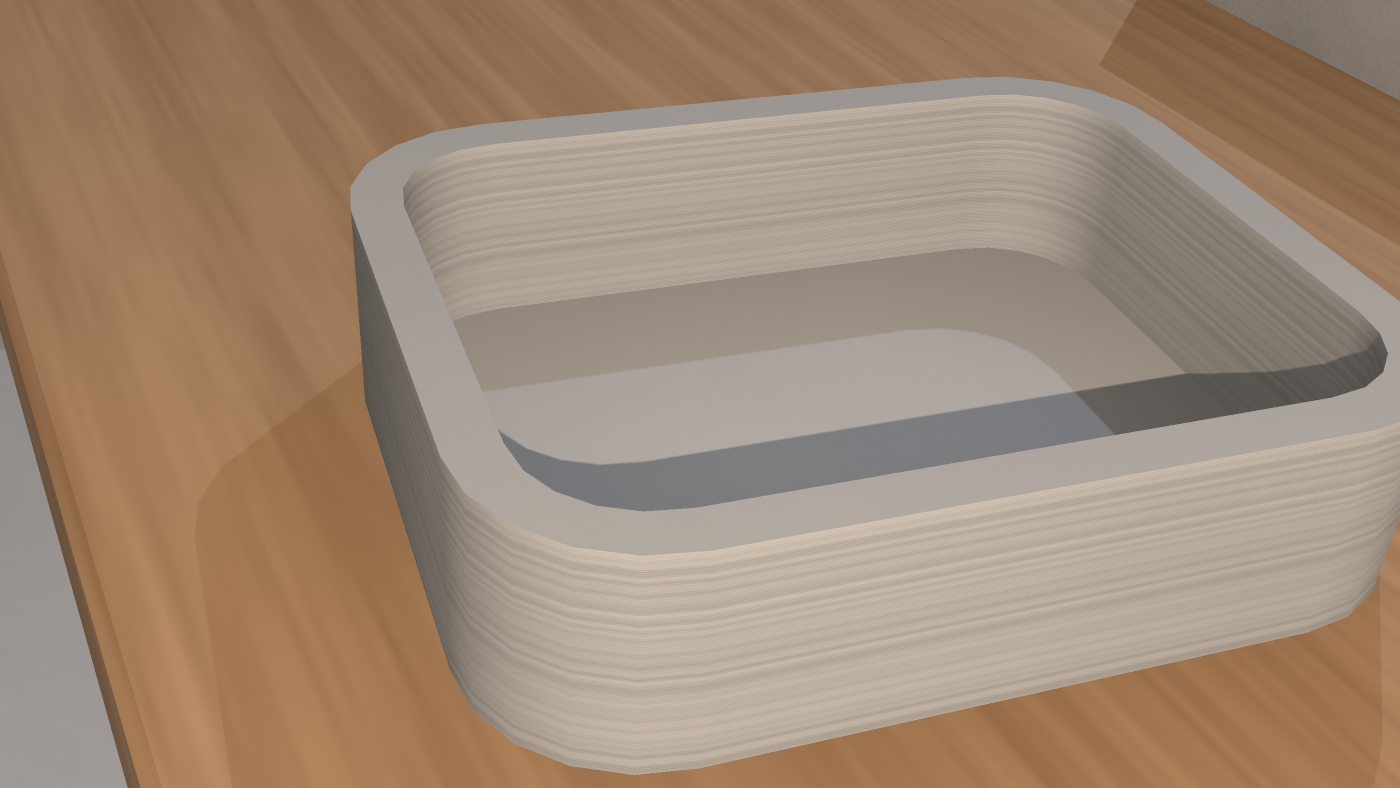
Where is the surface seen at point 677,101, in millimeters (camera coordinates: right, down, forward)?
(-5, -59, 333)

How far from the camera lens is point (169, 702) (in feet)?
0.615

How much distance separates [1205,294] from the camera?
244 mm

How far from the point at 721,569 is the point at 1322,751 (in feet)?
0.251

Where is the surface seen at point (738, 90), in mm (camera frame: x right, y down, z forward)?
(8, -62, 340)

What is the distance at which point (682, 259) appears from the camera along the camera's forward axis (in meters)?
0.263

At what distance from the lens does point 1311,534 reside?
197mm

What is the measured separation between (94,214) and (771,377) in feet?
0.404

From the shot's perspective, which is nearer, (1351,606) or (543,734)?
(543,734)

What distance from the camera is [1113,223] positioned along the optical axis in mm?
264

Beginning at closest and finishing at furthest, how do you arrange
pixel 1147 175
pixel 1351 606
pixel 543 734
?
pixel 543 734, pixel 1351 606, pixel 1147 175

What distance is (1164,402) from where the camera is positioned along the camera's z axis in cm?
24.4

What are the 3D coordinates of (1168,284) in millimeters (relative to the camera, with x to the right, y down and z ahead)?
(71, -17, 252)

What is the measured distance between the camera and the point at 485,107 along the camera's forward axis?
1.071 ft

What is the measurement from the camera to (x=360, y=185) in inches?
8.99

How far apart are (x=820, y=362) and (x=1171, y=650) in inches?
2.83

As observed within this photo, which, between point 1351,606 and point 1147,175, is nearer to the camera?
point 1351,606

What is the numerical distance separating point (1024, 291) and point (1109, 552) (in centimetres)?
9.1

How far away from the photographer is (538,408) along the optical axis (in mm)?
235

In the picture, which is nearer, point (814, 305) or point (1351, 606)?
point (1351, 606)

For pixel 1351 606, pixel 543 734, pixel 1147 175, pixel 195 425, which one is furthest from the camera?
pixel 1147 175

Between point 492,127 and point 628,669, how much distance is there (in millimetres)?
103

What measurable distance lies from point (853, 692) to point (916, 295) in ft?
0.319
